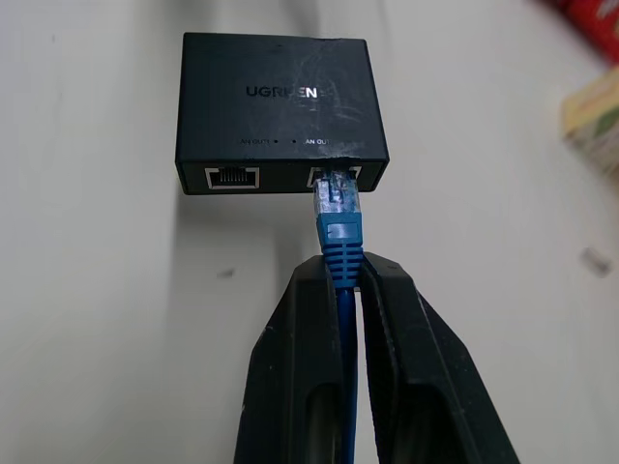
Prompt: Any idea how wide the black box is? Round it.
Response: Just about 6 centimetres.

